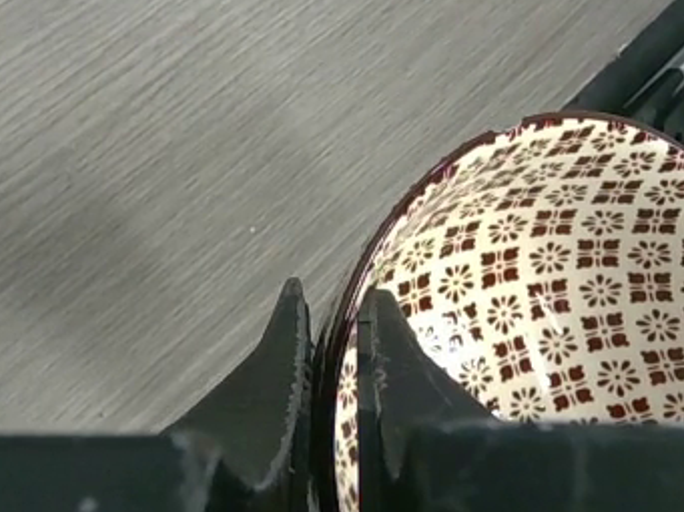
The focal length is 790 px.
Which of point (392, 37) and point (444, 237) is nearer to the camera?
point (444, 237)

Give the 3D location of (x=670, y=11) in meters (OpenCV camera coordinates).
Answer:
(0.186, -0.138, 0.430)

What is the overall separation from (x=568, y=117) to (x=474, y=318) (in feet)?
0.212

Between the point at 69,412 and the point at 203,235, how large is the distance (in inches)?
3.13

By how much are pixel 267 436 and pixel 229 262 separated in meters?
0.236

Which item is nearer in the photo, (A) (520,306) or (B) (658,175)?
(B) (658,175)

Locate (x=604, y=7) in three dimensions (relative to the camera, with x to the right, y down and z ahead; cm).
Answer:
(13.7, -13.0, 39.8)

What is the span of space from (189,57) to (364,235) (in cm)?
10.6

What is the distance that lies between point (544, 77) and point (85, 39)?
22.1 cm

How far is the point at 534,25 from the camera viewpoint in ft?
1.229

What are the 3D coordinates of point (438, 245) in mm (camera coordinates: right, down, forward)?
(23, -3, 184)

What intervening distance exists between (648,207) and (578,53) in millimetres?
243

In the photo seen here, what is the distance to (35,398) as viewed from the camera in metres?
0.281

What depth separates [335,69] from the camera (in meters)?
0.322

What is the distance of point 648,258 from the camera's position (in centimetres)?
18.3

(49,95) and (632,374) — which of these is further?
(49,95)

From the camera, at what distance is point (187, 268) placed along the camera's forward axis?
303 mm

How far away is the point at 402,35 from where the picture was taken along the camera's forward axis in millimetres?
336

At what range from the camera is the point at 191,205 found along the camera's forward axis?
0.984 ft

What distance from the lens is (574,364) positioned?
0.196 meters

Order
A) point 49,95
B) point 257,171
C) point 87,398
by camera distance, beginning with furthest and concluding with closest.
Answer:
point 257,171 → point 87,398 → point 49,95

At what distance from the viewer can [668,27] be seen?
1.423ft

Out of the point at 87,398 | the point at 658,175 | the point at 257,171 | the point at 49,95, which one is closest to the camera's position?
the point at 658,175
